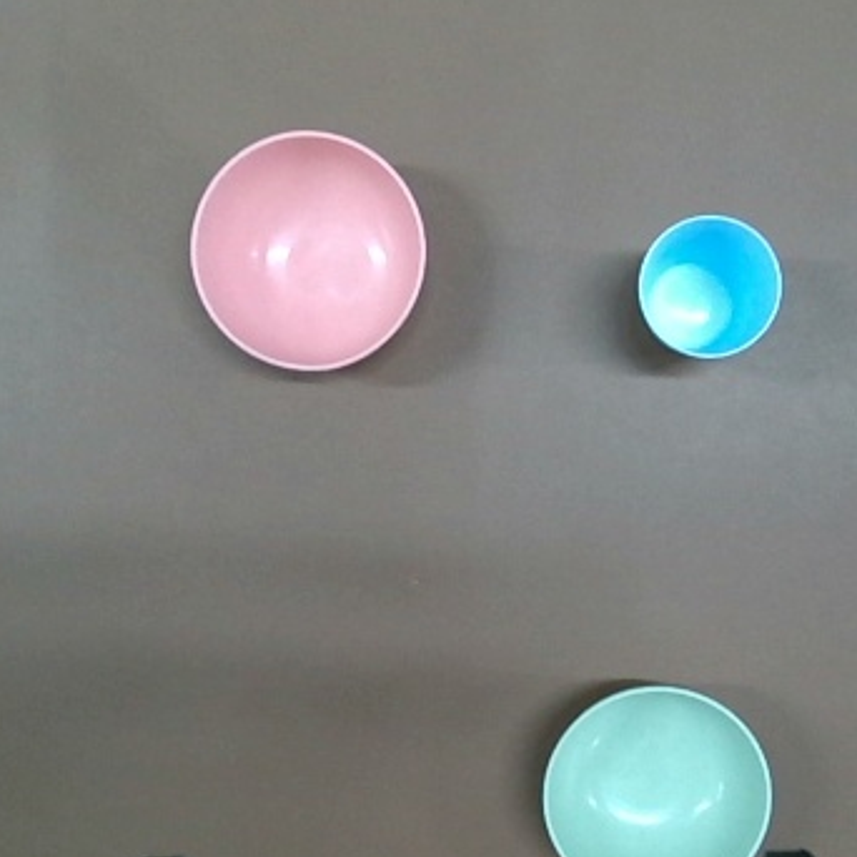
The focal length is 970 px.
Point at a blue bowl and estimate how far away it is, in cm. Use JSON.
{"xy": [707, 276], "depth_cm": 59.2}
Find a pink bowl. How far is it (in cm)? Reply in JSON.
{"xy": [306, 221], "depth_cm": 58.9}
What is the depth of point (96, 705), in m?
0.626
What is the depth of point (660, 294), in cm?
59.6
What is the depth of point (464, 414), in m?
0.608
